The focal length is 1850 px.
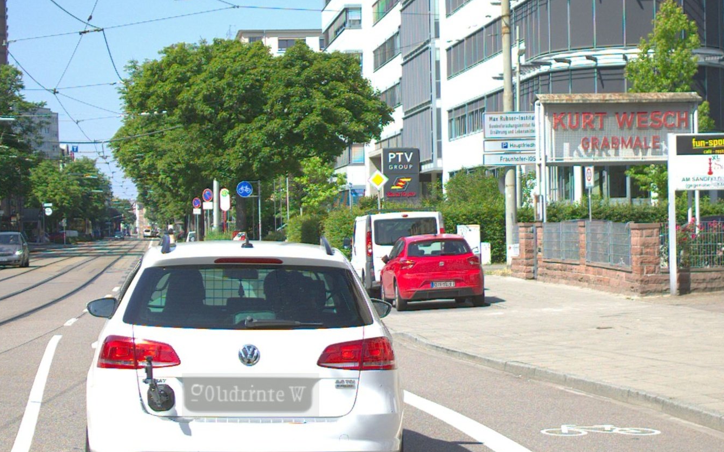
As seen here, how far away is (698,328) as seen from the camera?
2405 cm

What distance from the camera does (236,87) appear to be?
73.3m

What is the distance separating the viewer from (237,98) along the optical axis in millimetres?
73802

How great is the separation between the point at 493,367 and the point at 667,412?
5250mm

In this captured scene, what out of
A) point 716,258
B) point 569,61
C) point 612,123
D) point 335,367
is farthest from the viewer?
point 569,61

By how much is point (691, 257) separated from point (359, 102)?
41852 mm

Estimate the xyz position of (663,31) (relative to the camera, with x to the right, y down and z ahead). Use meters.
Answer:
(10.61, -6.83, 65.58)

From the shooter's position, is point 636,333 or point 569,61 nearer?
point 636,333

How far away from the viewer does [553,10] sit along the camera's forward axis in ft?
237

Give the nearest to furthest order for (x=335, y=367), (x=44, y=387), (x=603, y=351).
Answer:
(x=335, y=367)
(x=44, y=387)
(x=603, y=351)

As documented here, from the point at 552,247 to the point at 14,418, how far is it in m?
32.5

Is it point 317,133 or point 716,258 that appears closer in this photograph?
point 716,258

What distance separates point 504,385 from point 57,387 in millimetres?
4363

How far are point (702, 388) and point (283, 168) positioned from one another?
55.8 metres

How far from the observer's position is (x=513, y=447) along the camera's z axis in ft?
42.6

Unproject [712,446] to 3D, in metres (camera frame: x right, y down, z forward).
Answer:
(2.44, 1.53, 12.94)

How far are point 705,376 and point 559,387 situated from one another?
157 cm

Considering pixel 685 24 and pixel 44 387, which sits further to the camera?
pixel 685 24

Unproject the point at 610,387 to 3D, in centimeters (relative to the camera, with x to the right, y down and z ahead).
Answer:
(239, 155, 1789)

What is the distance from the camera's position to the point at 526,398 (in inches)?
670

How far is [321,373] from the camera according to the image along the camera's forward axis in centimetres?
909

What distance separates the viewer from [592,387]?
1822 centimetres

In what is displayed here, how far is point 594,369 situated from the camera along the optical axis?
62.8ft
